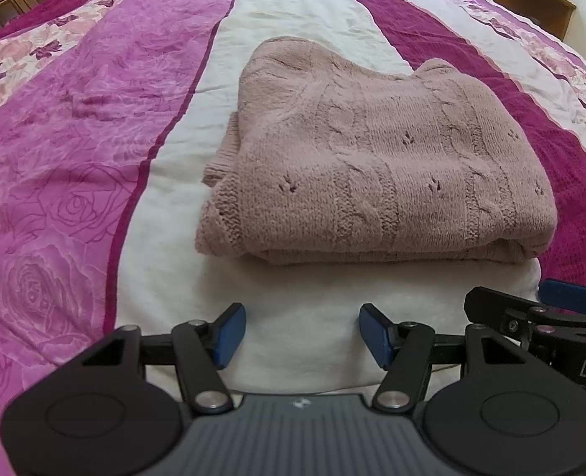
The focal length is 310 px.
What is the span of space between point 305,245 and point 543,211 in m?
0.141

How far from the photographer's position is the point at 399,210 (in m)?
0.141

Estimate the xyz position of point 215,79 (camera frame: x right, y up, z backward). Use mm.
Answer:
(-91, 182, -318)

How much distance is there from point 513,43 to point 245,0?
2.074ft

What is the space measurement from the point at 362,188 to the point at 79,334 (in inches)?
7.01

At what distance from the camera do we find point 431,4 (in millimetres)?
623

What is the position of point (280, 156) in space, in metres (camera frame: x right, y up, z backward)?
(-0.006, 0.039, -0.146)

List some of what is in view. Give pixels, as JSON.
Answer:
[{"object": "dusty-pink cable-knit sweater", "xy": [382, 169]}]

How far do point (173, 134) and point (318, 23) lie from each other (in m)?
0.377

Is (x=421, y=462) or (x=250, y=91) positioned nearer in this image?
(x=421, y=462)

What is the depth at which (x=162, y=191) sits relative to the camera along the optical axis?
18.8 centimetres

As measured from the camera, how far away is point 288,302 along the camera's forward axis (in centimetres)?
15.9

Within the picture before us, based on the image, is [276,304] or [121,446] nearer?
[121,446]

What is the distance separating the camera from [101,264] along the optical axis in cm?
15.9

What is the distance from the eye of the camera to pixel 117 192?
191 millimetres

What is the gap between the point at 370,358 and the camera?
0.482ft

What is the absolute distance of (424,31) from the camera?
44.3 centimetres

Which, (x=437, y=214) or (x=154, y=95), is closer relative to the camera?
(x=437, y=214)
